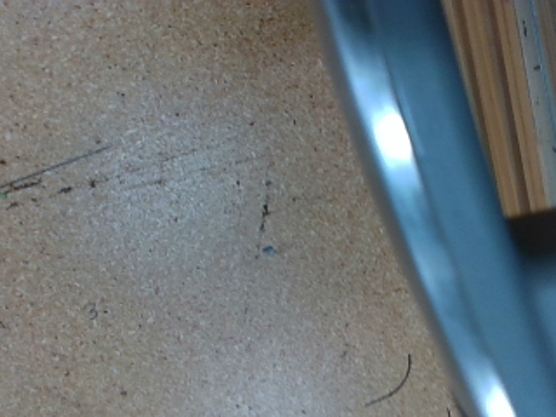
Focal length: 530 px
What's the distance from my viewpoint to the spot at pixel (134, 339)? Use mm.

280

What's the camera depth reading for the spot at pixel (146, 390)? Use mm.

288

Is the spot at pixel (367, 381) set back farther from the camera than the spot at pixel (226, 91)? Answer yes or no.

Yes.

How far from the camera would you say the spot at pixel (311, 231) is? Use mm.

284

